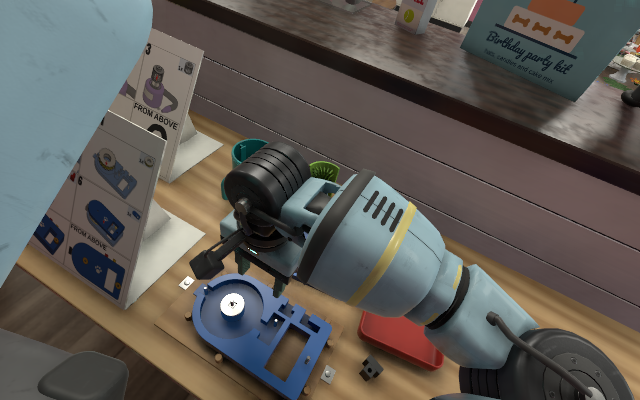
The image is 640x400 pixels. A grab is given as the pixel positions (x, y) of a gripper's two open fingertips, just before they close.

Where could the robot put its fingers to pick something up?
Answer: [[357, 356], [378, 385]]

